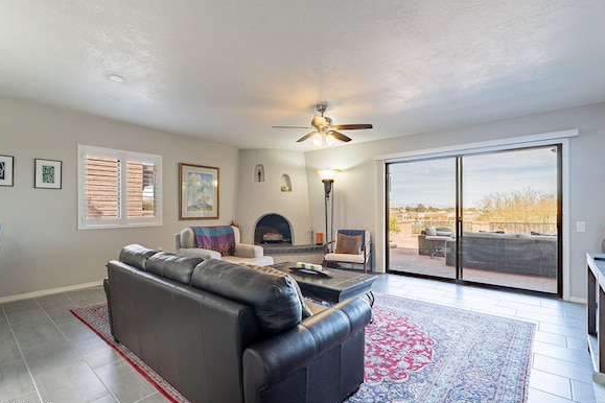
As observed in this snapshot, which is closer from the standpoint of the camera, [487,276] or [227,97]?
[227,97]

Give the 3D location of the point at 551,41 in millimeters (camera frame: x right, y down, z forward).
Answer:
(1941, -1253, 2341)

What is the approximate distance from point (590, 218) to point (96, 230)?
6.82 metres

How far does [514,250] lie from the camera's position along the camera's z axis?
4454 millimetres

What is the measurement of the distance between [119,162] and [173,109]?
1509 mm

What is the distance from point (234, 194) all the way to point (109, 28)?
4.29 meters

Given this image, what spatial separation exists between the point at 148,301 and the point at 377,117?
3.65 meters

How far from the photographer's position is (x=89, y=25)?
213cm

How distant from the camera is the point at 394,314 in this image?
3325 millimetres

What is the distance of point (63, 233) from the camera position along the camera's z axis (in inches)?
160

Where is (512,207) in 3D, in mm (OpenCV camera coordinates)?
(3124, 88, 4418)

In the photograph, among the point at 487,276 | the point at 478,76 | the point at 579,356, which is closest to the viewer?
the point at 579,356

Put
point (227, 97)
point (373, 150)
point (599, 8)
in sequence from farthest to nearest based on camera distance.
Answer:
1. point (373, 150)
2. point (227, 97)
3. point (599, 8)

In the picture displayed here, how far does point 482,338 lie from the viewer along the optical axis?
8.95ft

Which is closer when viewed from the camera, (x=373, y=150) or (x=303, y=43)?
(x=303, y=43)

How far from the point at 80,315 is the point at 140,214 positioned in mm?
2005

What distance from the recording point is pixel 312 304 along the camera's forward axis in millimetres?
2417

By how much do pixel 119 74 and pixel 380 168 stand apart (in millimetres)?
4341

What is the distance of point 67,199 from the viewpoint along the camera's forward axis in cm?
411

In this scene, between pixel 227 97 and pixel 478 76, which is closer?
pixel 478 76

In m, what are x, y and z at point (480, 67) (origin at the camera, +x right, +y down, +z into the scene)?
(1.65, -1.25, 2.76)

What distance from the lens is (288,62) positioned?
8.69ft

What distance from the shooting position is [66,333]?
2.71 meters
